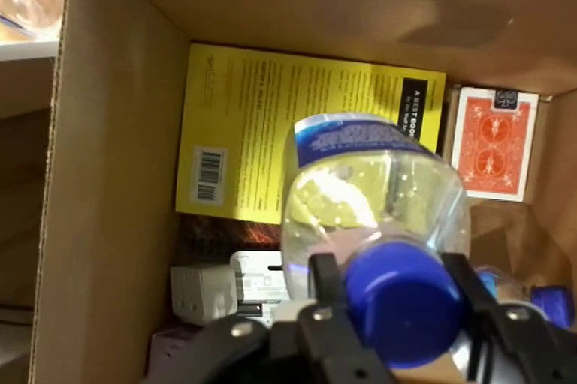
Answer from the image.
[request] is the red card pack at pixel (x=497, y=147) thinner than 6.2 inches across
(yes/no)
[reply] yes
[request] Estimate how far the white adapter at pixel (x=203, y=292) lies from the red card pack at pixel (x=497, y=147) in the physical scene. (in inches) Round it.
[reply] ~11 inches
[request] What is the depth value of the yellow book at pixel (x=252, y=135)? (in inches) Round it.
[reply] ~18 inches
